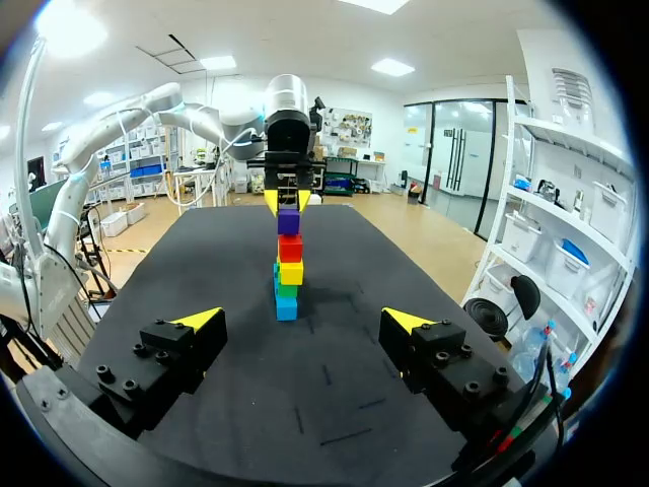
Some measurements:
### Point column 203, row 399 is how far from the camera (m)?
0.171 metres

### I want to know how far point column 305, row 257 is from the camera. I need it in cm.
50.0 centimetres

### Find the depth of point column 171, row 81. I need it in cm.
298.9 centimetres

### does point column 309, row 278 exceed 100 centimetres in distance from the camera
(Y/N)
N

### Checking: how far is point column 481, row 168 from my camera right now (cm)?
259.3 centimetres

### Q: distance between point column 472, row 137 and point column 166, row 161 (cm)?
567.3 centimetres

